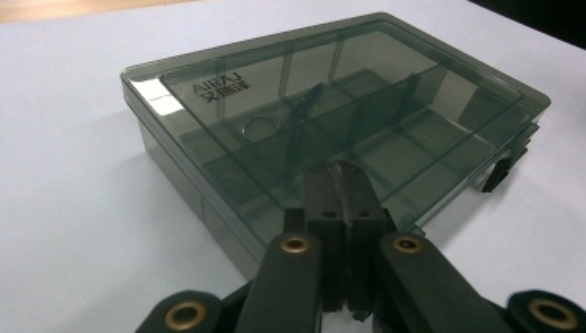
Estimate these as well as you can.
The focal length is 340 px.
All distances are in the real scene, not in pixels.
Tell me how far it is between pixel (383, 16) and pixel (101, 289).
Around 246 millimeters, point to point.

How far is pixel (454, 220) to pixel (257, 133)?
Somewhere around 123 millimeters.

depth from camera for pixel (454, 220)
It's about 184 millimeters away.

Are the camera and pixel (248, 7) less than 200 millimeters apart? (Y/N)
N

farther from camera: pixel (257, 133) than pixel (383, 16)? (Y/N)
N

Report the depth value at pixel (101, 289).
The camera is 132 millimeters from pixel (101, 289).

